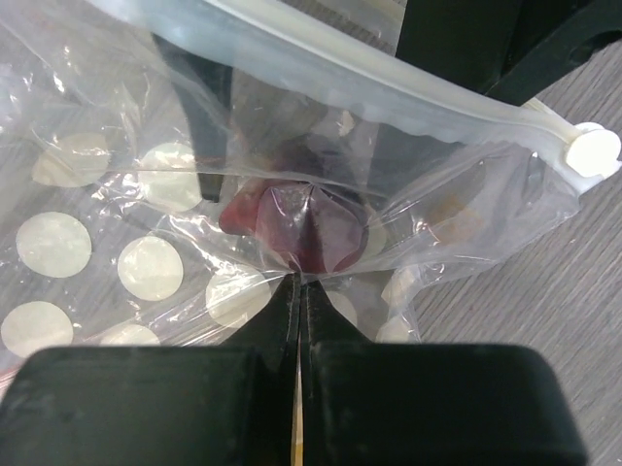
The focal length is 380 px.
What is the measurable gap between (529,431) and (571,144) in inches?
4.20

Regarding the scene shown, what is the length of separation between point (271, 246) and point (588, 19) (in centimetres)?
9.5

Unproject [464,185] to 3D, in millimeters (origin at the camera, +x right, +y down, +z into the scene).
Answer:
(68, -22, 164)

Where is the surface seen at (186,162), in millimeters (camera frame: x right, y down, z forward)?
(-50, -32, 161)

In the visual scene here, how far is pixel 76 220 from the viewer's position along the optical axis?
6.54 inches

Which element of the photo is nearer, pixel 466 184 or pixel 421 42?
pixel 421 42

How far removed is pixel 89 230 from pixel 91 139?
0.129 ft

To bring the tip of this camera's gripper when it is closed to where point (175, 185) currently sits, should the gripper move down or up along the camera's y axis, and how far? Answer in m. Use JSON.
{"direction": "up", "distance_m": 0.040}

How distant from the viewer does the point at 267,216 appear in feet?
0.411

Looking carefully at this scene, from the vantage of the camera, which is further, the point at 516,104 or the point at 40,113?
the point at 40,113

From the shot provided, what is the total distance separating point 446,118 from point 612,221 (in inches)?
5.42

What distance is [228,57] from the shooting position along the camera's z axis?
7.2cm

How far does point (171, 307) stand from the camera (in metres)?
0.174

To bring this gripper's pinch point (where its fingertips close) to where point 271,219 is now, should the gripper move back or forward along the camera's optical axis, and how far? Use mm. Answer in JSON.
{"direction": "back", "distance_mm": 25}

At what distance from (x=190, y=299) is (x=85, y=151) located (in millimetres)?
78

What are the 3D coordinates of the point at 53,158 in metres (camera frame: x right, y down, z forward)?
(-0.107, -0.034, 0.161)

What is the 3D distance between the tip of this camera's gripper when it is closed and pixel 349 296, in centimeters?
3.3

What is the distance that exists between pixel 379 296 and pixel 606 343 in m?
0.119

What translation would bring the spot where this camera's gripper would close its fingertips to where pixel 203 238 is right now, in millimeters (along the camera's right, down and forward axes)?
(-43, -17, 18)

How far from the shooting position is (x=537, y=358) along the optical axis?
0.035 meters

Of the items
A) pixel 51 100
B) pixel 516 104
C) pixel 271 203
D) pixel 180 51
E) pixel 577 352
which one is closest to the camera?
pixel 180 51

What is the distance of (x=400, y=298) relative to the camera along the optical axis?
17.5 centimetres

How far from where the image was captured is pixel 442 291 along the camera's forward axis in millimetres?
179

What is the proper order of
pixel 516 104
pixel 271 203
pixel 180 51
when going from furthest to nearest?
pixel 271 203 > pixel 516 104 > pixel 180 51

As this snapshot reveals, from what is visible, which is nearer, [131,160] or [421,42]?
[421,42]

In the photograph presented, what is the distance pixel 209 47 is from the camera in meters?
0.070

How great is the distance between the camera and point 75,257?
169mm
